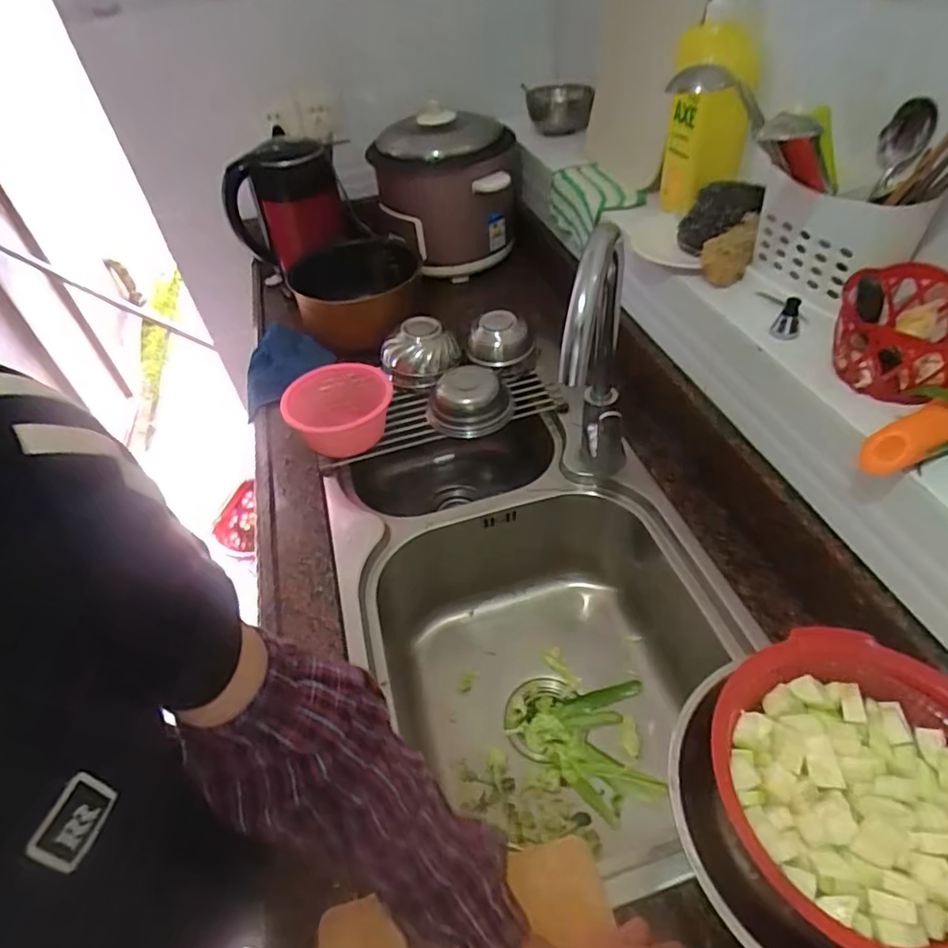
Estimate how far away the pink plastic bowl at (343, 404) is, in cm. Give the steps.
Opposite edges: (279, 402), (391, 402)
True span ≈ 15.9 cm
Span in pixels = 391 - 279 = 112 px
Focal length ≈ 580 px
Distance = focal length · true span / span in pixels = 580 · 15.9 / 112 = 82.3 cm
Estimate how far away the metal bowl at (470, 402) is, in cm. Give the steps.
Opposite edges: (428, 402), (514, 402)
True span ≈ 12.4 cm
Span in pixels = 514 - 428 = 86 px
Distance = focal length · true span / span in pixels = 580 · 12.4 / 86 = 83.6 cm
